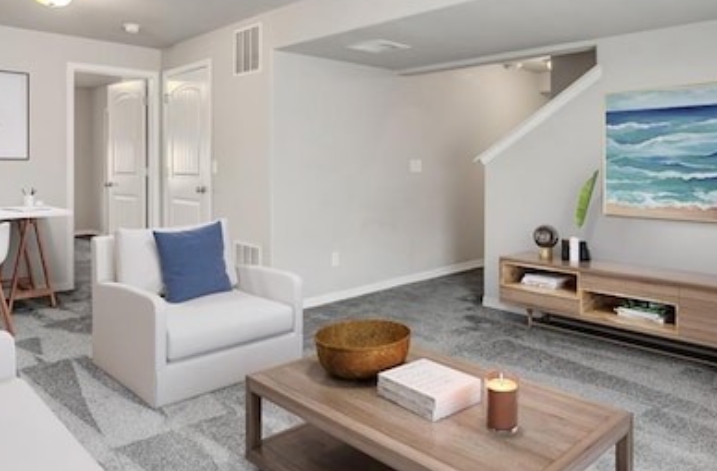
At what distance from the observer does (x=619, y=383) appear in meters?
3.20

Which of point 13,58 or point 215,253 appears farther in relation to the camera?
point 13,58

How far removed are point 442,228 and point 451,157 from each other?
76 cm

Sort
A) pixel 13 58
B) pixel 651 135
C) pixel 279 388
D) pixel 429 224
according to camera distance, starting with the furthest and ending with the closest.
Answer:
1. pixel 429 224
2. pixel 13 58
3. pixel 651 135
4. pixel 279 388

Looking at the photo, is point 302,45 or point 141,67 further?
point 141,67

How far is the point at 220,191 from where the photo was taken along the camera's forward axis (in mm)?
4938

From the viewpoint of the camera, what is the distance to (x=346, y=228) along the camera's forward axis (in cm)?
504

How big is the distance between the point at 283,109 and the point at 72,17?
1.87 metres

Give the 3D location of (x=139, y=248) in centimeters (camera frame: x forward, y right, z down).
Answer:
(309, -122, 6)

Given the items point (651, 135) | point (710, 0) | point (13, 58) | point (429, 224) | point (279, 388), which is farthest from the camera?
point (429, 224)

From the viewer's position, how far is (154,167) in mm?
5744

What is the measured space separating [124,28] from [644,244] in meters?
4.45

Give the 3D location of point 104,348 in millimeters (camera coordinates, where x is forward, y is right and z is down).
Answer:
(3104, -1403, 609)

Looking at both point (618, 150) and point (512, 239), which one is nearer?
point (618, 150)

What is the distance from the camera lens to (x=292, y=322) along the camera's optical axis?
321 cm

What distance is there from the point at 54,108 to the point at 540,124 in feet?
13.9

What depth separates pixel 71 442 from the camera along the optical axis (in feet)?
5.28

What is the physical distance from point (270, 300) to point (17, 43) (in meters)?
3.52

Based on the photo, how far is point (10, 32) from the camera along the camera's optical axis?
461 cm

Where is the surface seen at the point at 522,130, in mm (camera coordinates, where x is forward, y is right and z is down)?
(4439, 1280, -844)

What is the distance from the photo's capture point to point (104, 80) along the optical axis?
715cm

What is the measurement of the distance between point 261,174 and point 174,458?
102 inches

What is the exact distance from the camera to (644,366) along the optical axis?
11.3 ft
